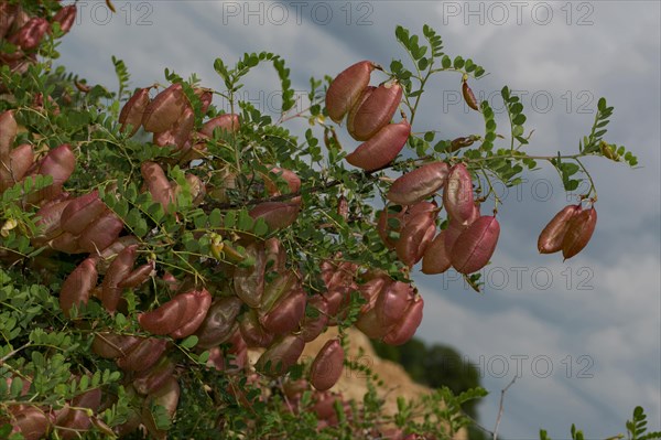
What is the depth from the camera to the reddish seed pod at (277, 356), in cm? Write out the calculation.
Edges: (300, 336), (263, 374)
True span across the line of sight ≈ 15.1 cm
Apparent span = √((300 − 263)² + (374 − 336)²) = 53 px
Focal length ≈ 900 px
Distance from the camera = focal length × true span / apparent span = 900 × 15.1 / 53 = 256.4 cm
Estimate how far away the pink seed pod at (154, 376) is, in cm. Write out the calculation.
Edges: (136, 391), (174, 362)
True span across the line of sight ≈ 13.3 cm
Apparent span = √((174 − 136)² + (391 − 362)²) = 48 px
Distance from the camera = focal length × true span / apparent span = 900 × 13.3 / 48 = 249.4 cm
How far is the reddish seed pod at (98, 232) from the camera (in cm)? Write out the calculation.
Edges: (82, 250), (119, 218)
True span across the line of sight ≈ 12.6 cm
Apparent span = √((119 − 82)² + (250 − 218)²) = 49 px
Distance from the camera = focal length × true span / apparent span = 900 × 12.6 / 49 = 231.4 cm
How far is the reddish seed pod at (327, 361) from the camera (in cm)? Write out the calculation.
Edges: (339, 340), (313, 387)
True span across the line of sight ≈ 15.2 cm
Apparent span = √((339 − 313)² + (387 − 340)²) = 54 px
Distance from the camera = focal length × true span / apparent span = 900 × 15.2 / 54 = 253.3 cm
